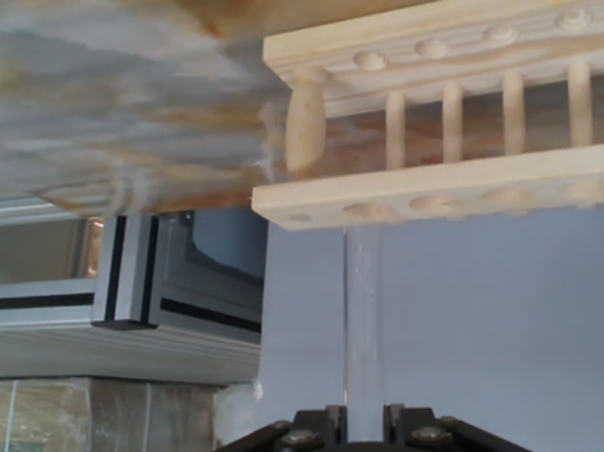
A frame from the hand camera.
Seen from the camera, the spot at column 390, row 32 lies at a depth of 0.29 m.
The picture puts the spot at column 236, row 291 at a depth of 0.84 m.
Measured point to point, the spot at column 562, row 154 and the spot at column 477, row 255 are 0.41 m apart.
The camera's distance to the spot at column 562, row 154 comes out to 0.23 m.
